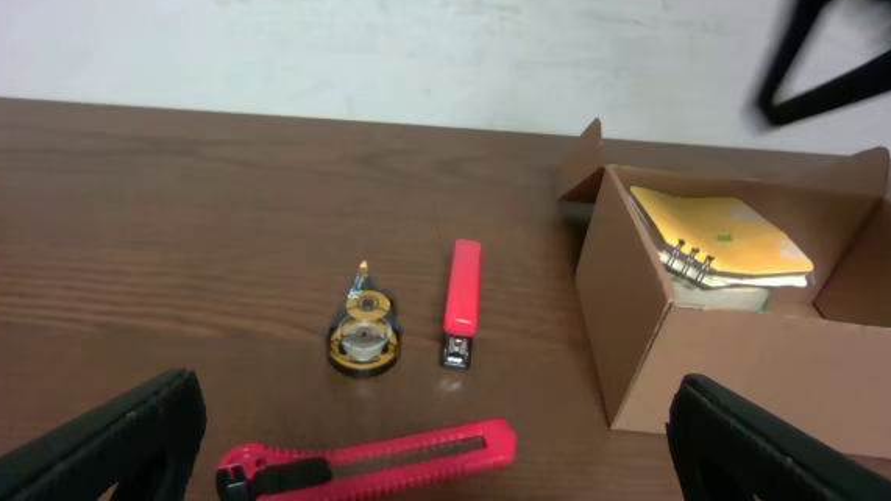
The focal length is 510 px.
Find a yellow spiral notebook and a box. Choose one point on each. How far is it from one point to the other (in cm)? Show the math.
Yellow spiral notebook: at (723, 248), depth ≈ 28.1 cm
Box: at (824, 358), depth ≈ 23.7 cm
Gap in the image plane ≈ 5.5 cm
Depth gap = 28.1 − 23.7 = 4.4 cm
Straight-line distance = √(gap in the image plane² + depth gap²) = √(5.5² + 4.4²) = 7.0 cm
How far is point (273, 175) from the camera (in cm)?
48.6
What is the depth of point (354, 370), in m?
0.296
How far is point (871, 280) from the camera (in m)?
0.336
